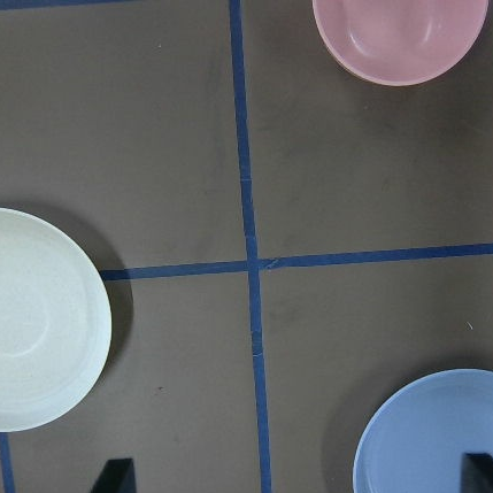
<question>Would shoving the pink plate seen at 397,43 rightward bring it closer to the middle of the picture?</question>
<answer>No.</answer>
<question>If you pull the blue plate seen at 453,413 toward the centre of the photo, on which side of it are you, right or left?</question>
<answer>Left.</answer>
<question>Is it false that the blue plate seen at 453,413 sits right of the photo's centre?</question>
<answer>No.</answer>
<question>If the image were rotated by four quarter turns, would the pink plate seen at 397,43 sit on the left or right?</question>
<answer>Right.</answer>
